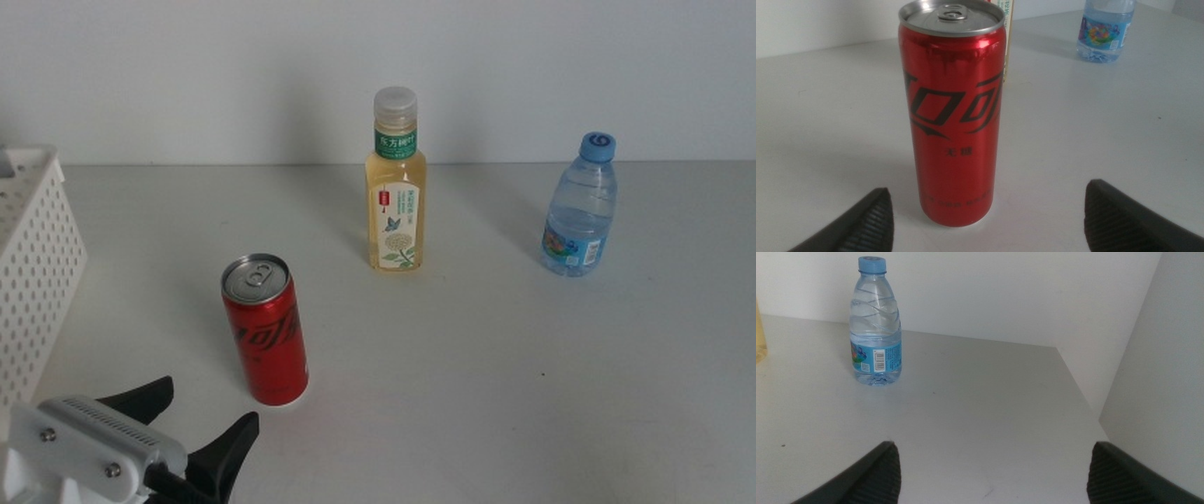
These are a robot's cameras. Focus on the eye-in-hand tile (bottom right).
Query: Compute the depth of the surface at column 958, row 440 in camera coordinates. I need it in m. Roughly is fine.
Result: Roughly 0.36 m from the viewpoint.
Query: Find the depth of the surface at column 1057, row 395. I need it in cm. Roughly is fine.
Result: Depth: 49 cm.
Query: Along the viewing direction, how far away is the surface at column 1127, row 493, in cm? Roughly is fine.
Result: Around 9 cm.
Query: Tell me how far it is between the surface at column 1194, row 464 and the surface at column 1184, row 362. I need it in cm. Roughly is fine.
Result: About 16 cm apart.
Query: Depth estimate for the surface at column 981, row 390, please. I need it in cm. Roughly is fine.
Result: About 47 cm from the camera.
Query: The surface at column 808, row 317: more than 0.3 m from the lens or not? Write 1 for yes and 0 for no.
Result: 1
